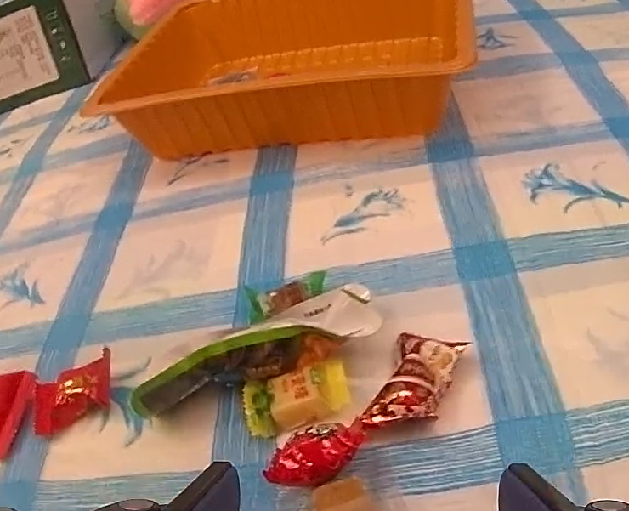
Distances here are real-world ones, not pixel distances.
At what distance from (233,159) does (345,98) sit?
99mm

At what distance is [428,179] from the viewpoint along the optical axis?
14.75 inches

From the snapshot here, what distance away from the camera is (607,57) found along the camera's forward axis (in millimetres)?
453

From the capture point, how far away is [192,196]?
16.58 inches

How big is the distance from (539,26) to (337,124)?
245 millimetres

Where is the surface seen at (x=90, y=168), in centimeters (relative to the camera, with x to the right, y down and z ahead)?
(-18.3, -7.3, 49.5)

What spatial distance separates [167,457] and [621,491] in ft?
0.609

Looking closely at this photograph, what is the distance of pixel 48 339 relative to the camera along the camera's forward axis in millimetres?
342

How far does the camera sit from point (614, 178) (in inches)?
13.27

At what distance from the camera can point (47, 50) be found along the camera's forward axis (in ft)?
2.100

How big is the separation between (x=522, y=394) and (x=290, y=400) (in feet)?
0.309

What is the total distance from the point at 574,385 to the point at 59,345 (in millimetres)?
268

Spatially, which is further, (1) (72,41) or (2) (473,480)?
(1) (72,41)

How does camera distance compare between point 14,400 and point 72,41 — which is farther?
point 72,41

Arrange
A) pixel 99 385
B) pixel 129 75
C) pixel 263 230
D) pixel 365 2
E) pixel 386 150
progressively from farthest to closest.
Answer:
pixel 365 2 → pixel 129 75 → pixel 386 150 → pixel 263 230 → pixel 99 385

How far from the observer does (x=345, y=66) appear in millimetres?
519

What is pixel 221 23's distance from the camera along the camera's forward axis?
1.837 feet

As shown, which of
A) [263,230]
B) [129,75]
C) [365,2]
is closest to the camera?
[263,230]

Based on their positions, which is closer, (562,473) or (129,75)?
(562,473)

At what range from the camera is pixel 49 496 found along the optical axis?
0.256m

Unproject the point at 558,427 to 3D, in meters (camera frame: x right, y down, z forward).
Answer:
(0.094, 0.065, 0.226)

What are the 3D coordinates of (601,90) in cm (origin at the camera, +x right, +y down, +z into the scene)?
(20.5, -12.5, 41.9)

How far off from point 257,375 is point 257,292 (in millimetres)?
50
